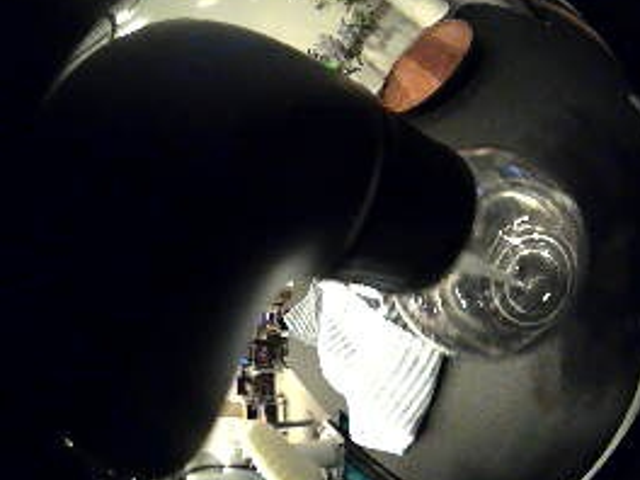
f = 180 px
When you look at this picture and think about how far things are from the camera, which would you say is nearer, the spot at (x=277, y=398) or the spot at (x=355, y=340)? The spot at (x=355, y=340) is nearer the lens.
Estimate the camera's range to the spot at (x=381, y=367). Close to 151 millimeters.
How far from the camera would you say the spot at (x=309, y=316) is? 374 millimeters or so.
depth check: the spot at (x=311, y=364) vs the spot at (x=260, y=384), which is farther It's the spot at (x=260, y=384).
Distance of the spot at (x=381, y=367) relative to the spot at (x=277, y=398)? Best guess: 4980 millimeters.
